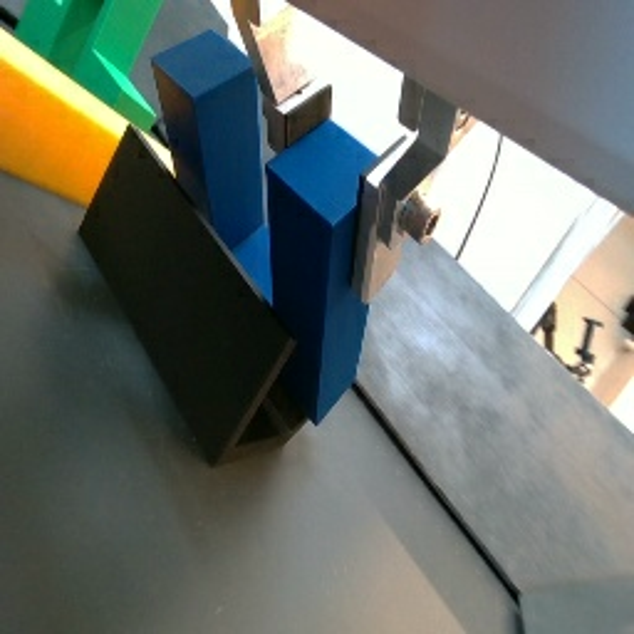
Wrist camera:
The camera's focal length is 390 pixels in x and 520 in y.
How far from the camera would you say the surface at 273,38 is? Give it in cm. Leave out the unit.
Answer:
11.6
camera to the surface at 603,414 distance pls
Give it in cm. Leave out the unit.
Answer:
38.7
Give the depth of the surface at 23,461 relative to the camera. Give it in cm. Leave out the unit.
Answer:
9.6
